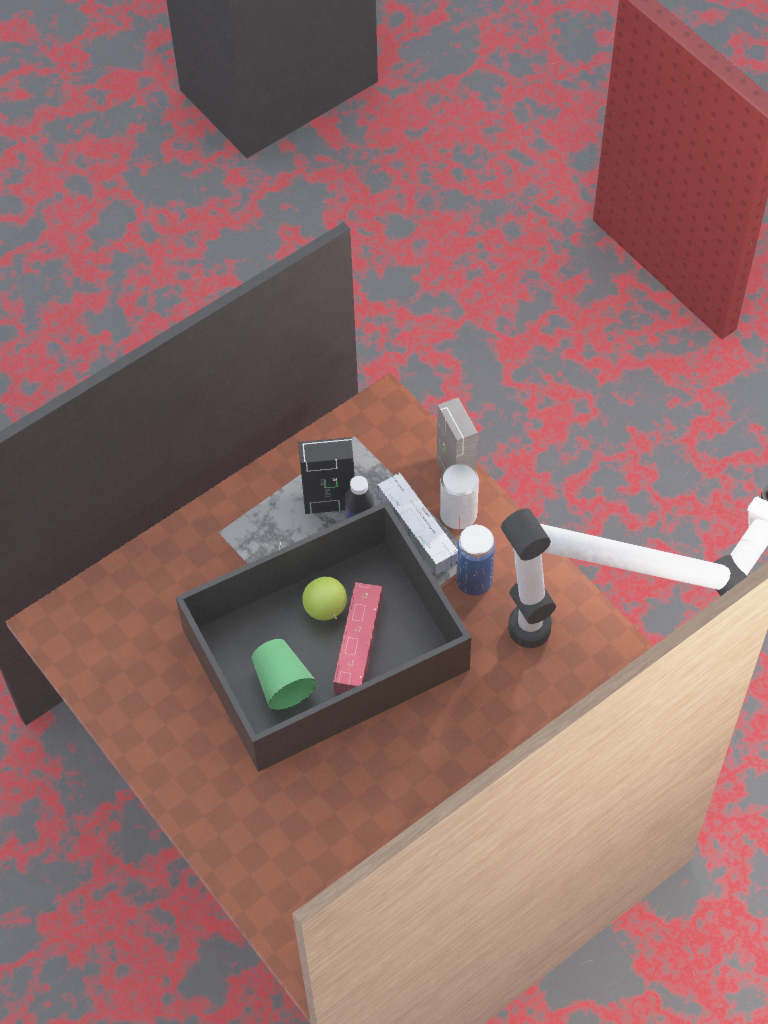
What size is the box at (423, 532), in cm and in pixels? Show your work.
Physical span ≈ 19.8 cm
Endpoints: (386, 480), (449, 567)
Span in pixels = √((449 - 386)² + (567 - 480)²) = 107 px
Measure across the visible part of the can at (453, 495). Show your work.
Physical span ≈ 6.4 cm
Endpoints: (440, 495), (477, 497)
Span in pixels = √((477 - 440)² + (497 - 495)²) = 37 px
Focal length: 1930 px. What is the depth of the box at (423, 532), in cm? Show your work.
Depth = focal length × physical span / span in pixels = 1930 × 19.8 / 107 = 357.1 cm
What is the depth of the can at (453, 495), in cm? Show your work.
Depth = focal length × physical span / span in pixels = 1930 × 6.4 / 37 = 333.8 cm
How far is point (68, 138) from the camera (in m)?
4.76
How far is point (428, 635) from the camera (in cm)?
331.8
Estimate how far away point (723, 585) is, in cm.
324.3
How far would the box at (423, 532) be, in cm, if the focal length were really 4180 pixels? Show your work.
Depth = focal length × physical span / span in pixels = 4180 × 19.8 / 107 = 773.5 cm
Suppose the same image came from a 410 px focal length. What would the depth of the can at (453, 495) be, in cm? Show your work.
Depth = focal length × physical span / span in pixels = 410 × 6.4 / 37 = 70.9 cm
